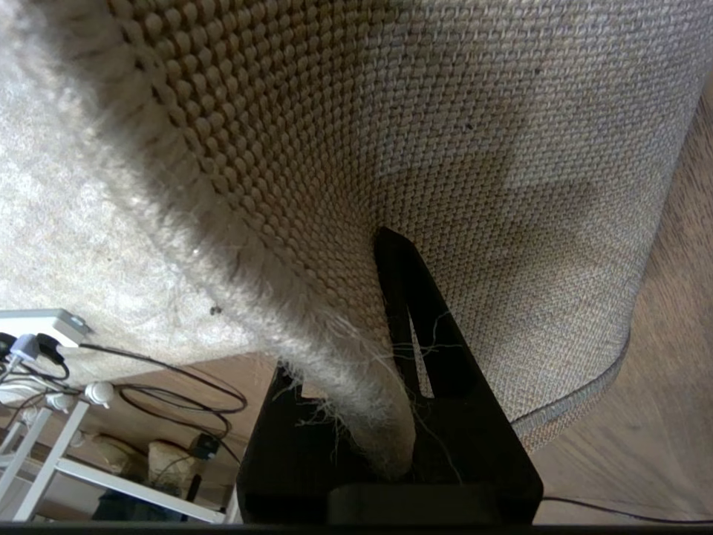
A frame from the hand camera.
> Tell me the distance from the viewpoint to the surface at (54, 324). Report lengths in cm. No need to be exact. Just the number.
88
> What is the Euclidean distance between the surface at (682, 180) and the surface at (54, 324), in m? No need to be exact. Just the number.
0.98
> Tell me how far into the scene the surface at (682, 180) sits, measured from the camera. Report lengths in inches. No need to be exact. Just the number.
12
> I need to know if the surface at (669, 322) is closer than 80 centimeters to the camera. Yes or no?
Yes
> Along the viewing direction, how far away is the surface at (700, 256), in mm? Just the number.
356
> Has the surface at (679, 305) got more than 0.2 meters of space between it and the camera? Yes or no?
Yes
